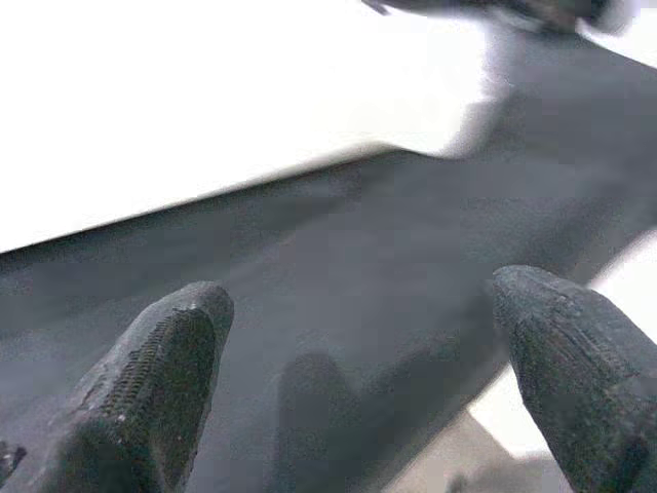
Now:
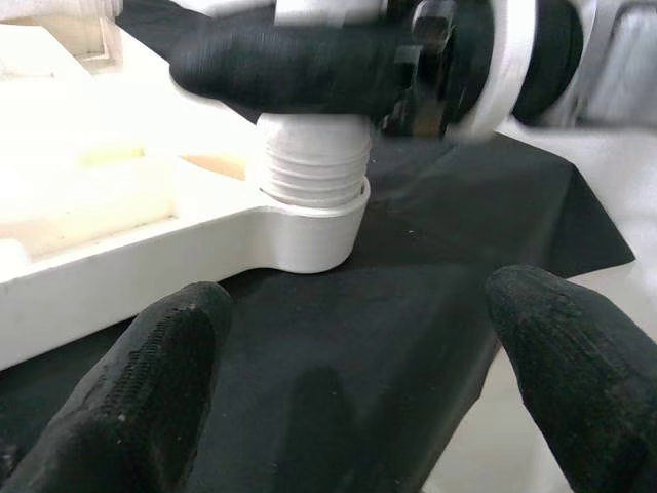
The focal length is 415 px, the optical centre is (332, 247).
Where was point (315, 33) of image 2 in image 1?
out of view
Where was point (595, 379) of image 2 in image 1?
on the gripper
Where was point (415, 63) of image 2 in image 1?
out of view
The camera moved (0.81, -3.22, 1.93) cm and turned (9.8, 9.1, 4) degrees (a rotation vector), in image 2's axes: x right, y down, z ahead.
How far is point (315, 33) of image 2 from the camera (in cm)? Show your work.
Same point in image 1: out of view, so can't triangulate
Depth by eye ~ 10.4 cm
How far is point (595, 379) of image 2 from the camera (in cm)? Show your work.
Same point in image 1: it moves with the camera, so can't triangulate
Depth by eye ~ 6.3 cm
